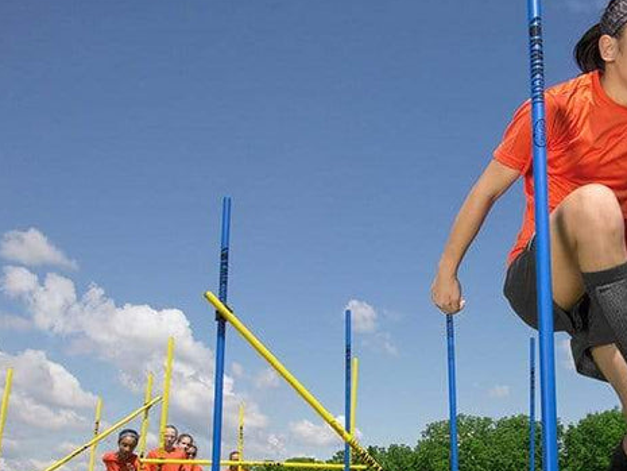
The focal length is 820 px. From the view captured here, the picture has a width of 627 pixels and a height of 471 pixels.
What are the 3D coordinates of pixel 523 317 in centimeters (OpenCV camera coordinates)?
(90, 34, 341)

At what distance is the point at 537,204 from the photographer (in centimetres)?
278

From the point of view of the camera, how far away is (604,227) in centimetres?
287

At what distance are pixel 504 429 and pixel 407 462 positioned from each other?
912 cm

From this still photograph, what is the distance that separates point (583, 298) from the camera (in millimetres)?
3196

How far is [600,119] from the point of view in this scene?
10.8 feet

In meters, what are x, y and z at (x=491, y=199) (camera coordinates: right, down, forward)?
(0.75, -0.16, 3.41)

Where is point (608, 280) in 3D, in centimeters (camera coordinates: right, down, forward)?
(108, 15, 289)

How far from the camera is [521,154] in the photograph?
10.9ft

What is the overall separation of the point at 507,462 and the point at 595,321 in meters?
62.1

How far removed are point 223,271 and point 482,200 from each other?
11.0 ft

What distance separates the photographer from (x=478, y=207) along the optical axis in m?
3.45

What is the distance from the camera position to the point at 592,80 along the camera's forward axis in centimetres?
337

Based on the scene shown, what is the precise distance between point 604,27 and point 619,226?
1013 mm

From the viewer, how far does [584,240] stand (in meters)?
2.91

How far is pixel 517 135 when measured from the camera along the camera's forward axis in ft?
10.8
